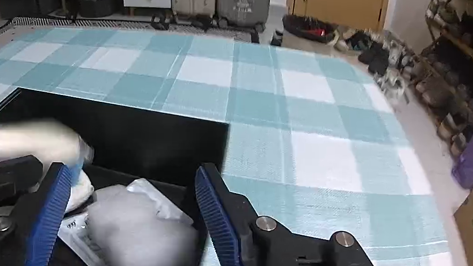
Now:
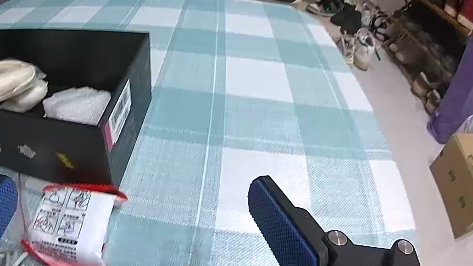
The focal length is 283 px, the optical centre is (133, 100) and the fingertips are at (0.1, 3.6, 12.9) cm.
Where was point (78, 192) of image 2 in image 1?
out of view
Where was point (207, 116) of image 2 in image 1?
[278, 216]
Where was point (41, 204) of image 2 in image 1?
out of view
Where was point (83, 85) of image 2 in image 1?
[138, 173]
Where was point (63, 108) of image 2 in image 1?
[127, 242]
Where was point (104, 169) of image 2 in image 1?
out of view
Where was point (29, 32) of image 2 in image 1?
[75, 99]
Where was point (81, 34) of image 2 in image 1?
[143, 114]
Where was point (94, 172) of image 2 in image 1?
out of view
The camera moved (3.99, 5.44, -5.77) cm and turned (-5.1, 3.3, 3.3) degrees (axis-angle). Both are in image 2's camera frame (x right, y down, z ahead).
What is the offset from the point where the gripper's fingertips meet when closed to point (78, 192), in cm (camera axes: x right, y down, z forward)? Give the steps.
Same point in image 1: out of view, so can't triangulate
Depth ≈ 17.7 cm
Right of the camera ≈ -3.6 cm
Down from the camera ≈ 6.1 cm
From the fingertips = (right, down, depth) − fingertips = (-3.6, 6.1, 17.7) − (0.1, 3.6, 12.9) = (-3.7, 2.5, 4.8) cm
Between the fingers? no
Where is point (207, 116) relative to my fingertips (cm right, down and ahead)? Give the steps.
Same point in image 1: (278, 216)
Lens distortion: too large to triangulate
Depth ≈ 25.9 cm
Right of the camera ≈ 6.9 cm
Down from the camera ≈ 1.6 cm
From the fingertips = (right, down, depth) − fingertips = (6.9, 1.6, 25.9) − (0.1, 3.6, 12.9) = (6.8, -2.0, 13.0) cm
Between the fingers? no
